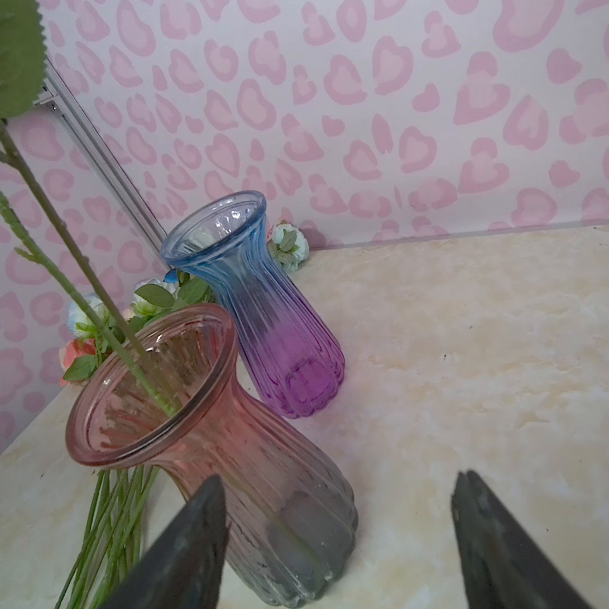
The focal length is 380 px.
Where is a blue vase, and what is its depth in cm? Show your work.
Pixel: (264, 302)
Edges: (203, 206), (308, 415)
Apparent size = √((308 - 203)² + (415 - 206)²) = 234 px
Physical size ≈ 23.5 cm
Distance from the camera = focal length · physical size / apparent size = 380 · 23.5 / 234 = 38.2 cm
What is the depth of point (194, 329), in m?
0.242
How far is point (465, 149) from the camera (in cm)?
51.9
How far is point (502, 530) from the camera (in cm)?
7.2
